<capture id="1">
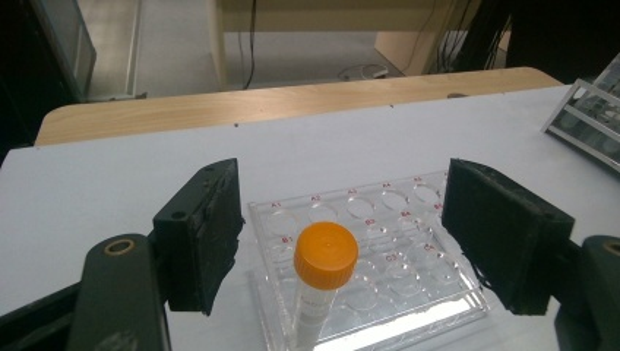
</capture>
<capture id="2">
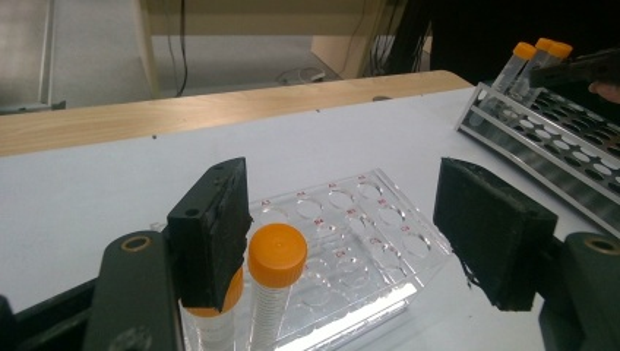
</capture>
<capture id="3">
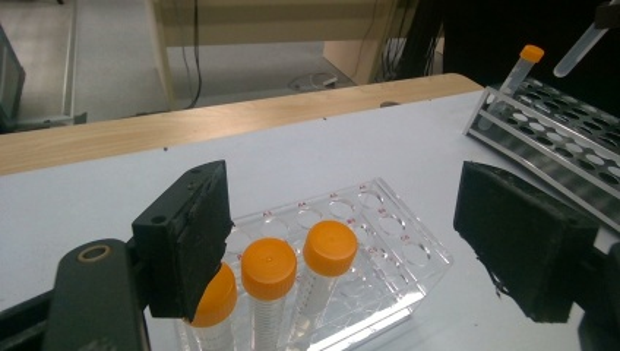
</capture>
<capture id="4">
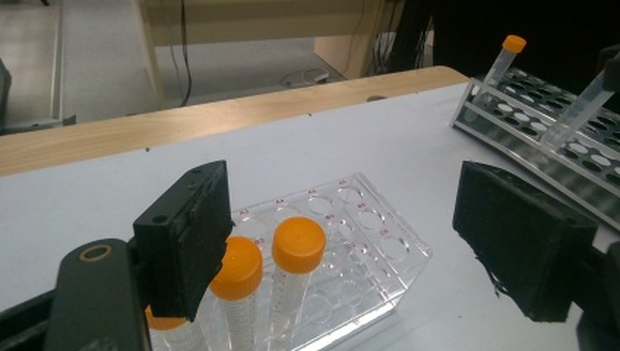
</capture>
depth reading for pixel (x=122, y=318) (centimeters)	4.7
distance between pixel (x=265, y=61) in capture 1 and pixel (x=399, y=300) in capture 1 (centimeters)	203.2
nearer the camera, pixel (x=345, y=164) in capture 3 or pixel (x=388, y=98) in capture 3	pixel (x=345, y=164) in capture 3
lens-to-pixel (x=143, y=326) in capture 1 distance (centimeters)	4.6
